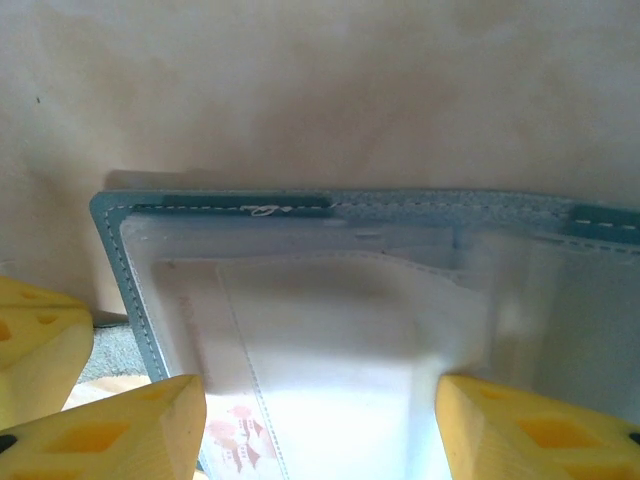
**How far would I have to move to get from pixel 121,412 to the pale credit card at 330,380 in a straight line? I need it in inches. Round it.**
approx 2 inches

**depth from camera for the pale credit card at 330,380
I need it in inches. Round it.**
Looks like 4 inches.

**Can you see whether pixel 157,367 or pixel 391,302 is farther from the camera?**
Probably pixel 157,367.

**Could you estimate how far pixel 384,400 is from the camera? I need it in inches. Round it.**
Approximately 4 inches.

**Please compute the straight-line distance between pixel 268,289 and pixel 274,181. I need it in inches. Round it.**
They're about 1 inch apart.

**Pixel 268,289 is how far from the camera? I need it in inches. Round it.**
3 inches.

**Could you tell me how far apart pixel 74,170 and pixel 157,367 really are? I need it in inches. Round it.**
I get 2 inches.

